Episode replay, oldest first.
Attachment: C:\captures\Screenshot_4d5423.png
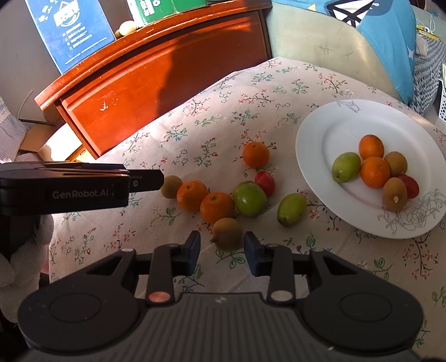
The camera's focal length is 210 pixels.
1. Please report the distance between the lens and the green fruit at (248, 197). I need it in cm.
18.1 centimetres from the camera.
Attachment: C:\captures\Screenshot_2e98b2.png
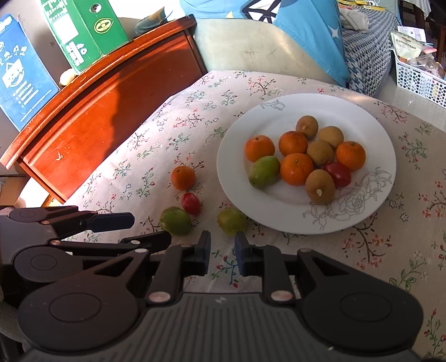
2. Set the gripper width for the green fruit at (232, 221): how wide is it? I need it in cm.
Just about 2.7 centimetres.
